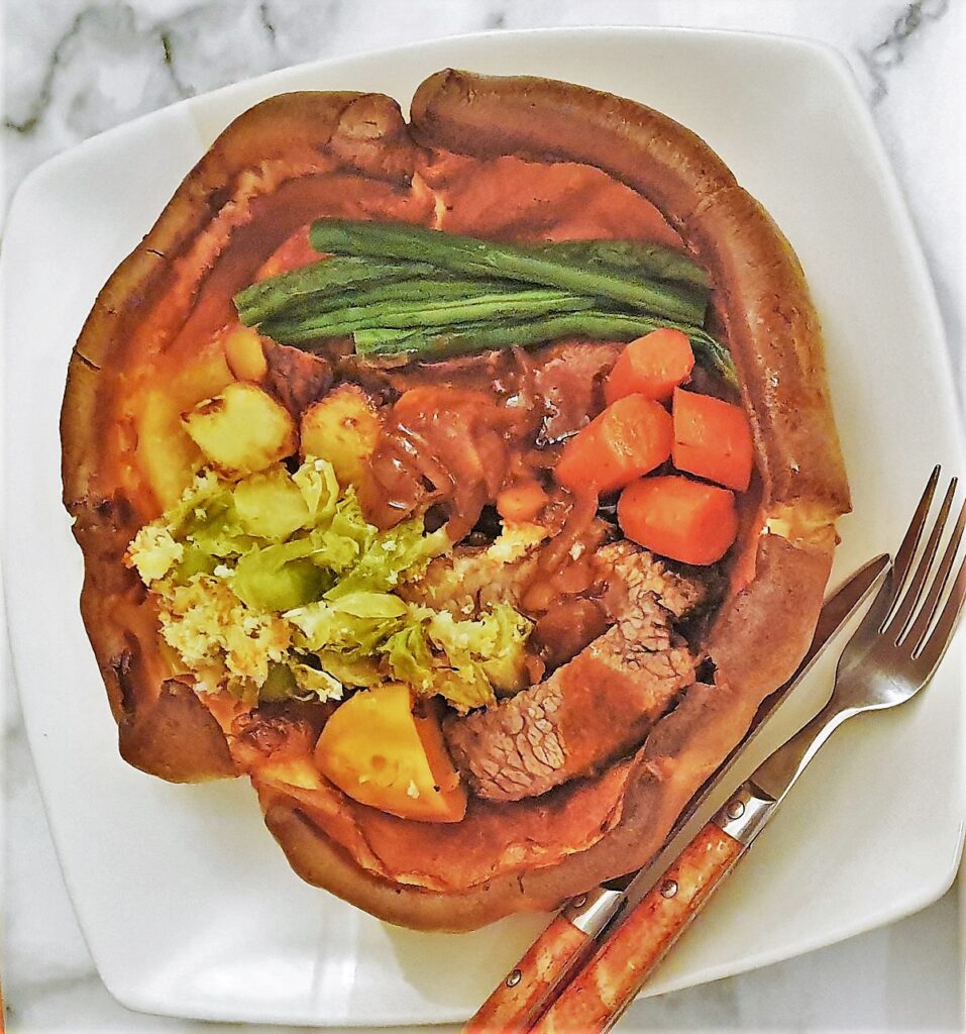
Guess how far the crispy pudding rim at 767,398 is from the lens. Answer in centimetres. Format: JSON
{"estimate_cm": 42.5}
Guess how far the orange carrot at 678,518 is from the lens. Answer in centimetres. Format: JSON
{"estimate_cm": 42.4}
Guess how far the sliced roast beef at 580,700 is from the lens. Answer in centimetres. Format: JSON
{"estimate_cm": 43.1}
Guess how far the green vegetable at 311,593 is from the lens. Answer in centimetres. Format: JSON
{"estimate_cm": 44.1}
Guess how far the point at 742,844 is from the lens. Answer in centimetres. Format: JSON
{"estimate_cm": 44.4}
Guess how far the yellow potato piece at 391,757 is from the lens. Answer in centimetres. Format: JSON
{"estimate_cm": 44.1}
